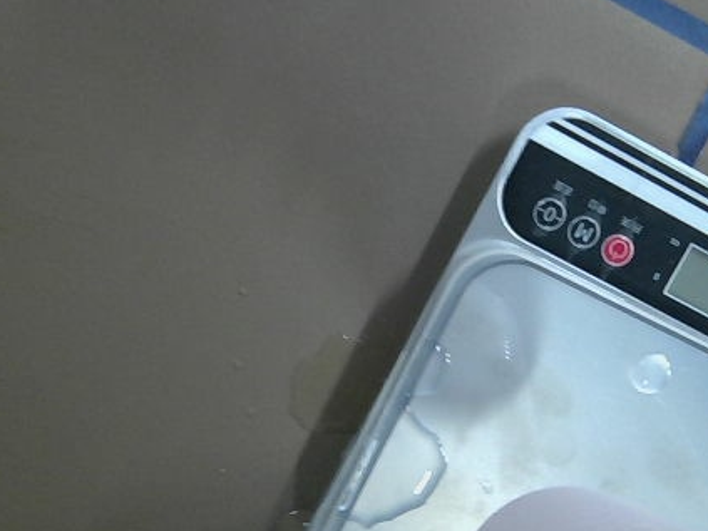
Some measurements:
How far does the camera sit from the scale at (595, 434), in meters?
Around 0.276 m.
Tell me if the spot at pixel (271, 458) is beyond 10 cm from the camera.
yep
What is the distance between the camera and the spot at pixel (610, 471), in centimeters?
That's 27.8 cm.
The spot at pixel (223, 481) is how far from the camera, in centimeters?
31.5 cm or so.
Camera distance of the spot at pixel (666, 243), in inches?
It's roughly 11.1 in from the lens.
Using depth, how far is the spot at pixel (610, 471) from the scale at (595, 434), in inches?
I get 0.6 in.
